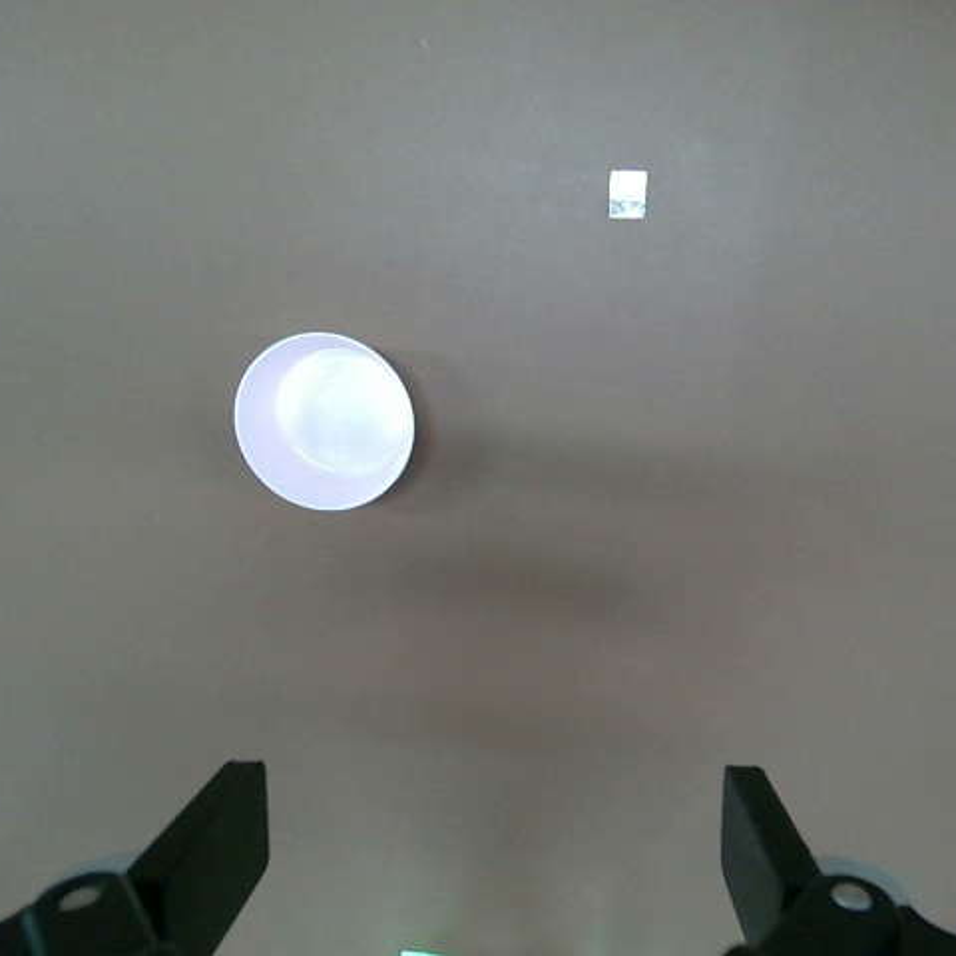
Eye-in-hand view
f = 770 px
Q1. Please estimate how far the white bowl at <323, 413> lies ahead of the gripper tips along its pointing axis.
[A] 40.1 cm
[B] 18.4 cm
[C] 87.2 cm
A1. [A]

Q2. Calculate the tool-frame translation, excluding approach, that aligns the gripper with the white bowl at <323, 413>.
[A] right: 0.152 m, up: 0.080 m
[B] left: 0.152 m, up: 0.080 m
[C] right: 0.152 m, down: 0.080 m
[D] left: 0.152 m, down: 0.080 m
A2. [B]

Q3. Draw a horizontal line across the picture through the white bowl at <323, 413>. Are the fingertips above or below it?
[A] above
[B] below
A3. [B]

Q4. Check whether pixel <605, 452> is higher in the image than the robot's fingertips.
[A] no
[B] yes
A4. [B]

